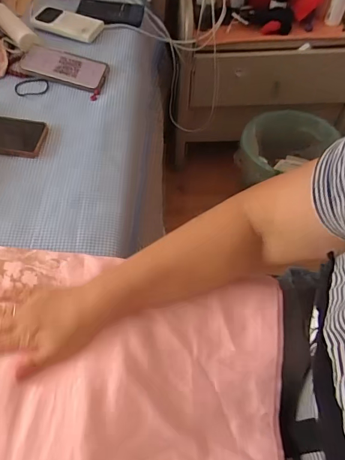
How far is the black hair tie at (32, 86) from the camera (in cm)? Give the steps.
Edges: (14, 89), (49, 85)
Actual size parallel to the image plane: about 6.9 cm
Size in pixels = sqrt((49 - 14)^2 + (89 - 85)^2) = 35 px
Focal length: about 370 px
Distance = focal length * actual size / size in pixels = 370 * 6.9 / 35 = 72.9 cm
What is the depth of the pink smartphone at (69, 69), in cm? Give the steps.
Edges: (22, 56), (105, 80)
Actual size parallel to the image plane: about 16.7 cm
Size in pixels = sqrt((105 - 22)^2 + (80 - 56)^2) = 86 px
Distance = focal length * actual size / size in pixels = 370 * 16.7 / 86 = 71.8 cm
